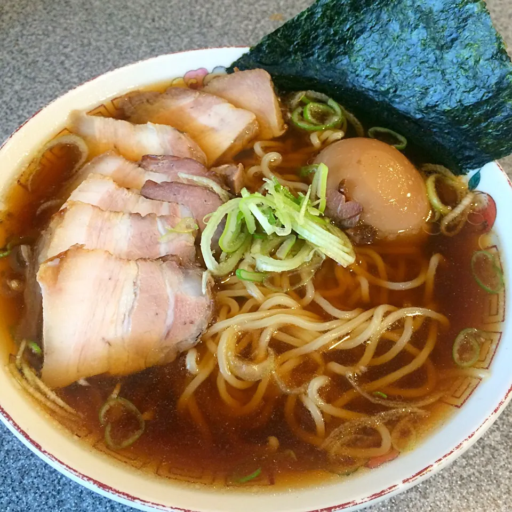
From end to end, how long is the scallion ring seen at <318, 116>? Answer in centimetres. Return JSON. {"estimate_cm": 2.6}
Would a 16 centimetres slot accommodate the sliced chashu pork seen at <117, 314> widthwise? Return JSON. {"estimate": true}
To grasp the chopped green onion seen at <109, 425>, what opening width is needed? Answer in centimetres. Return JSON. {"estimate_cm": 2.0}
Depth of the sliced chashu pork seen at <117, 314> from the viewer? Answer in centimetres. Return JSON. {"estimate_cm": 27.6}
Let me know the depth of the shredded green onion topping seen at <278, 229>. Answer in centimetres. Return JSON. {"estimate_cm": 29.0}
